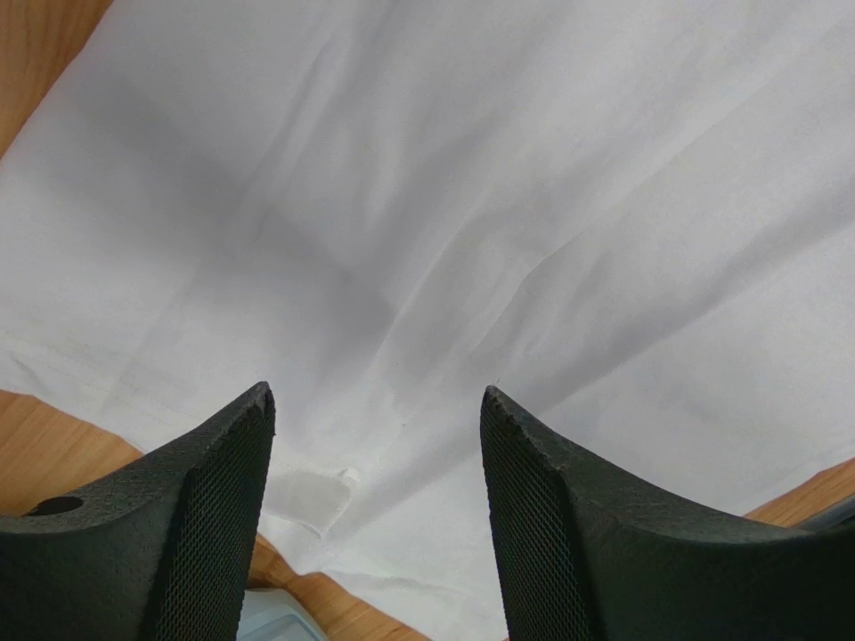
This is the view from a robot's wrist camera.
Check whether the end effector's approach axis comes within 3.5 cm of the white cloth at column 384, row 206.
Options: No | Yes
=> Yes
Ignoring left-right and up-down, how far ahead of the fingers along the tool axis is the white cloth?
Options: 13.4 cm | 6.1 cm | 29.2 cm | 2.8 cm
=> 6.1 cm
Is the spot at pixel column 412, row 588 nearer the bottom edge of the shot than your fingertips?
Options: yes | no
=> yes
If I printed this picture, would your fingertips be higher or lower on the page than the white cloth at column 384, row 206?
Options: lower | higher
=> lower
